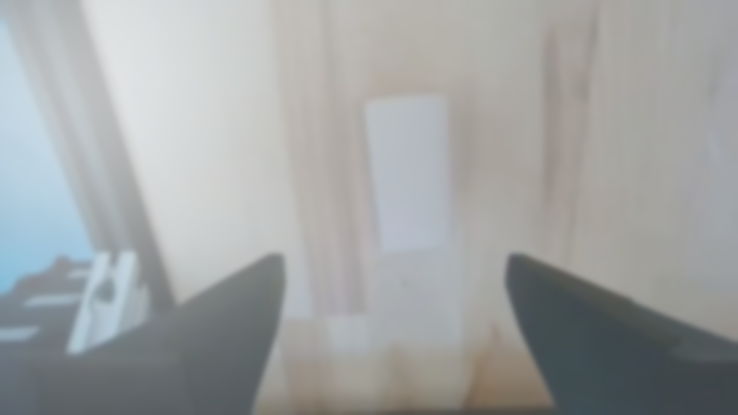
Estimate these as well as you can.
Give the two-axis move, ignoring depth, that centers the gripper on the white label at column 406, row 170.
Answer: Right 0.005 m and up 0.015 m.
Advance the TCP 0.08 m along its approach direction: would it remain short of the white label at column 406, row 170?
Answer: No.
